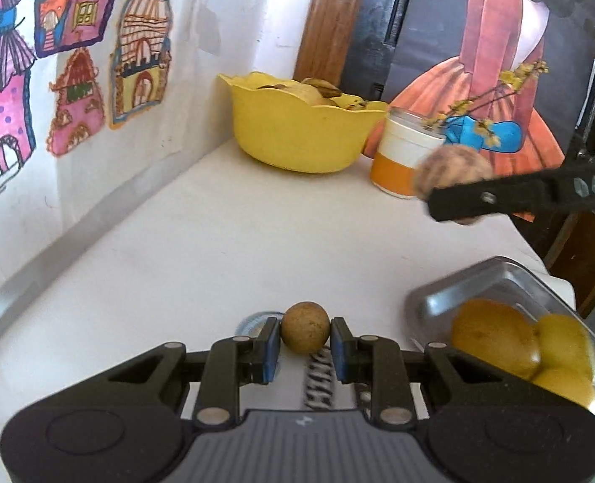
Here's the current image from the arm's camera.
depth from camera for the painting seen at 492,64 54.7 cm
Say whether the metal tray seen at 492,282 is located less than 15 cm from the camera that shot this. no
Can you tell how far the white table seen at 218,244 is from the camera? 22.4 cm
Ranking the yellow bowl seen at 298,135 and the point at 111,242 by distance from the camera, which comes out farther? the yellow bowl seen at 298,135
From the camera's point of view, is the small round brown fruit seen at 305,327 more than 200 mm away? no
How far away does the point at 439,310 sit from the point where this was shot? 20.8 cm
